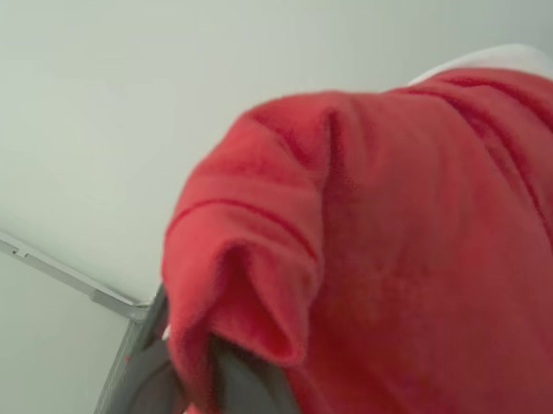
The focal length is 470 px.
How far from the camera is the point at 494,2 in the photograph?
39.4cm

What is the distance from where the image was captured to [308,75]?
1.580 ft

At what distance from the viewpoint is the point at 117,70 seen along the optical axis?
51.5 centimetres

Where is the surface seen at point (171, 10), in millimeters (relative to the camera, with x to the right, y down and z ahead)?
(-98, -185, 440)

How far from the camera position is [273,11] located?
0.429 meters

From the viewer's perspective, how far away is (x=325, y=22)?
431 millimetres

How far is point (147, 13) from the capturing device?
44.7 centimetres

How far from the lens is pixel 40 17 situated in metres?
0.464

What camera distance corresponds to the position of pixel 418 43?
43.5cm

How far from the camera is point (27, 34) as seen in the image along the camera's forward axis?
0.487 m
